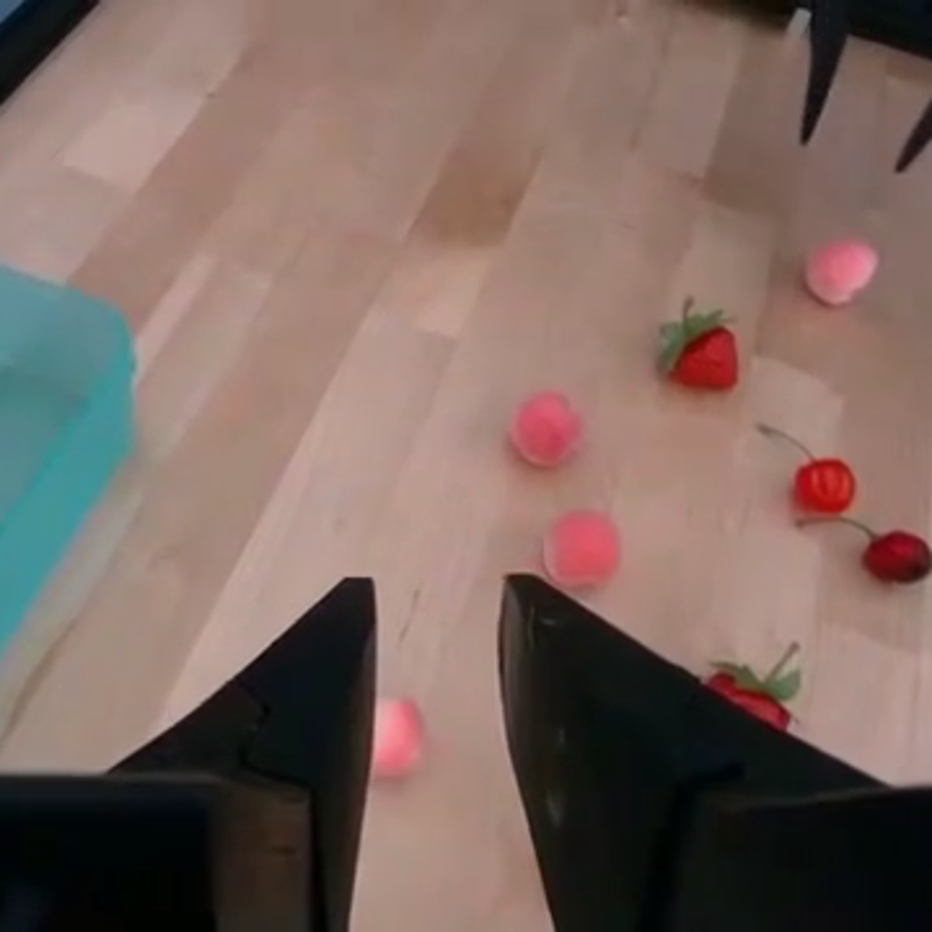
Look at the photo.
> Ignore everything else; how wide is the pink fruit near (544, 431)? [centimetres] Tell me briefly.
Approximately 2.9 cm.
> Tell me the distance from the viewpoint to the strawberry near (700, 345). [centimetres] Tell me briefly.
Approximately 39.4 cm.
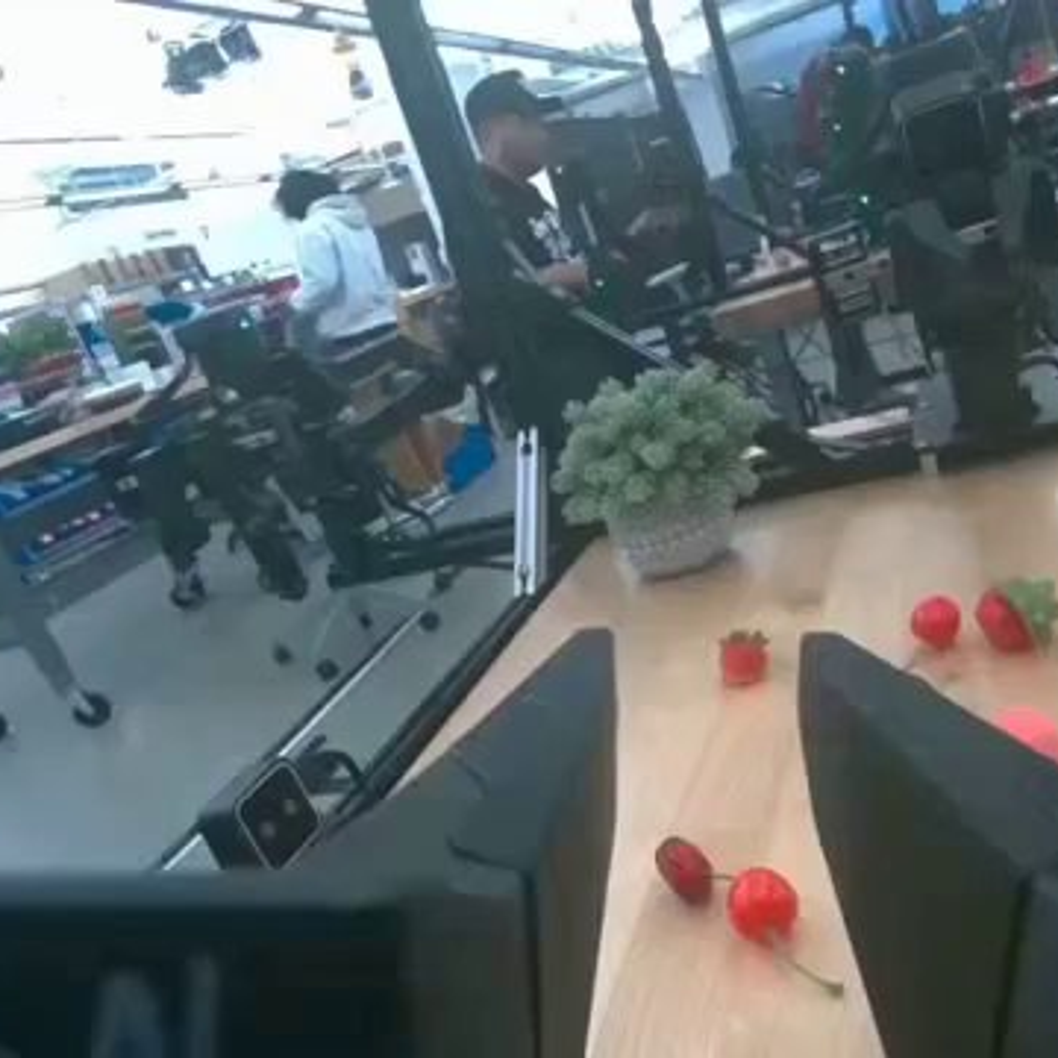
> Ignore everything else; how wide is the strawberry near (1021, 612)? [centimetres] Tell me briefly.
Approximately 3.7 cm.
> Tell me the distance from the viewpoint to the strawberry near (1021, 612). [centimetres] Tell me briefly.
Approximately 45.1 cm.
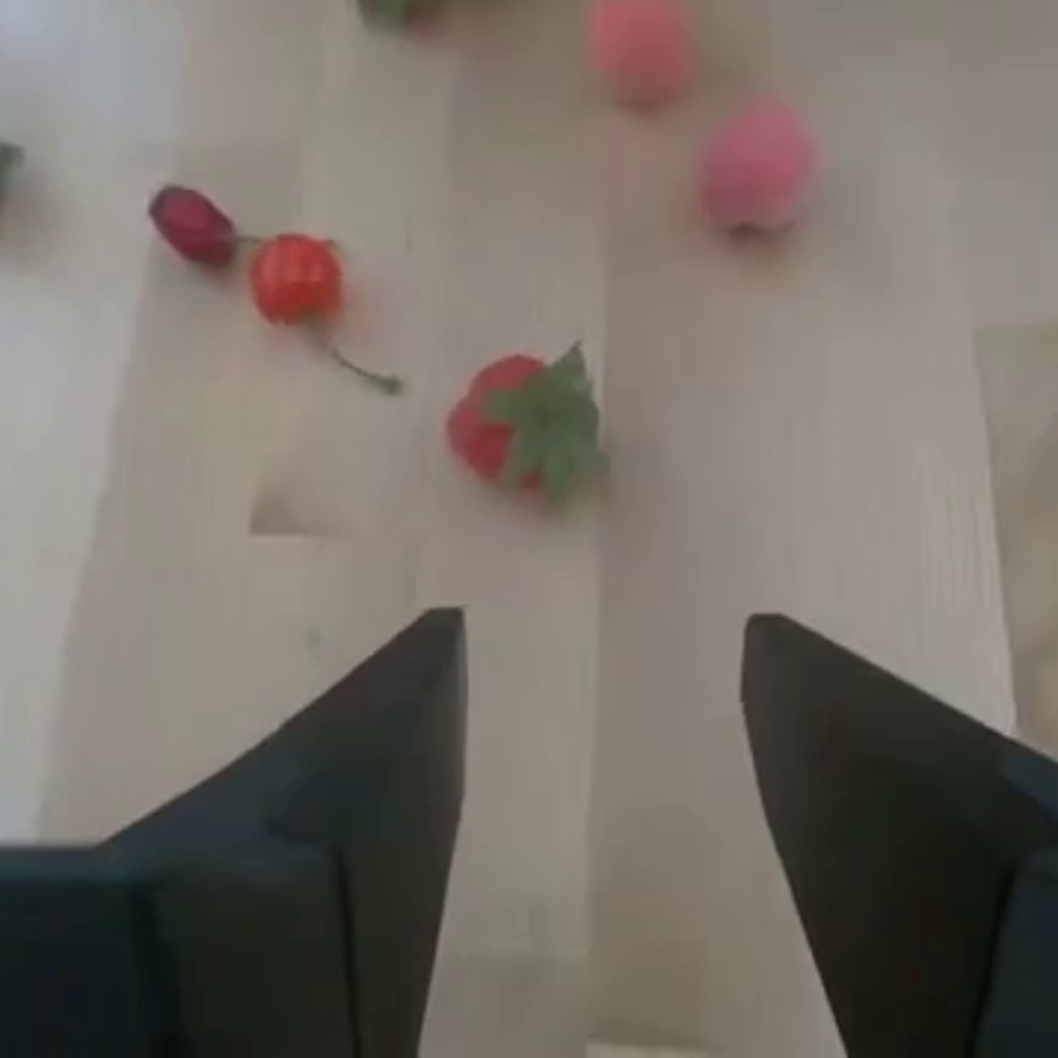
> Tell me the distance from the viewpoint to the pink fruit near (763, 155). [centimetres] Tell me briefly.
Approximately 24.1 cm.
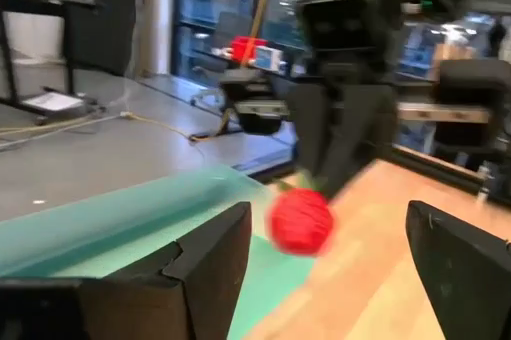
> Tell me the distance from the viewpoint to the red strawberry. [centimetres] Tell me briefly.
Approximately 14.2 cm.
